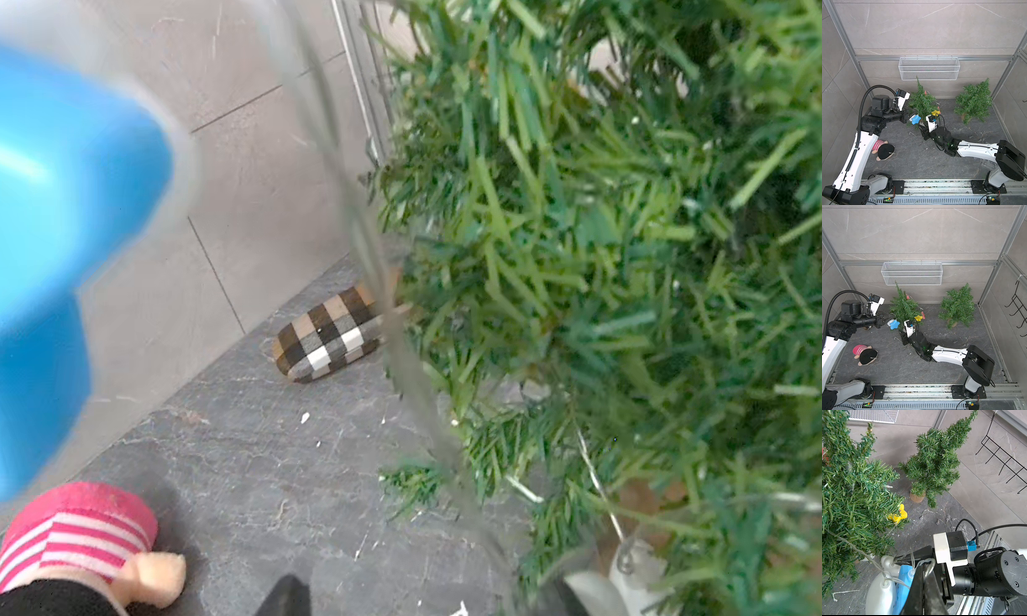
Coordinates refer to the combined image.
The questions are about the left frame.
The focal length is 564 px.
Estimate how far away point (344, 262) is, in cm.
64.0
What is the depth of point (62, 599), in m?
0.30
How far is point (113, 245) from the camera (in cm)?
5.2
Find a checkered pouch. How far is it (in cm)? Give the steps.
Location: (331, 334)
Edge pixels: (312, 308), (343, 369)
Size in the image = sqrt((343 - 312)^2 + (369 - 308)^2) = 68 px
Actual size: about 6.0 cm
Depth = focal length * actual size / size in the image = 564 * 6.0 / 68 = 49.8 cm
